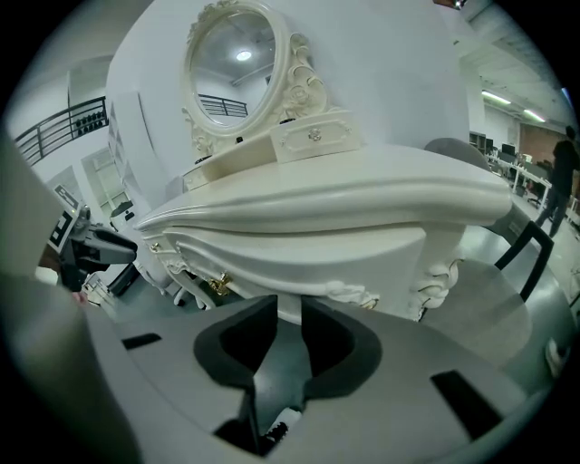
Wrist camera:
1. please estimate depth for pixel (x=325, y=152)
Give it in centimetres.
Maybe 23.3 centimetres.
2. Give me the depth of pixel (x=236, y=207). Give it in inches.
About 4.0 inches from the camera.
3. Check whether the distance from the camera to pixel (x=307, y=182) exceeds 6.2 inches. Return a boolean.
false
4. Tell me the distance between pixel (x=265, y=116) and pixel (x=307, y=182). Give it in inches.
19.0 inches
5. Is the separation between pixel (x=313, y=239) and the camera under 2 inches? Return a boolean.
false
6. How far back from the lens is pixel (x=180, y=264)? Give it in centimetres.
Depth: 37.5 centimetres.
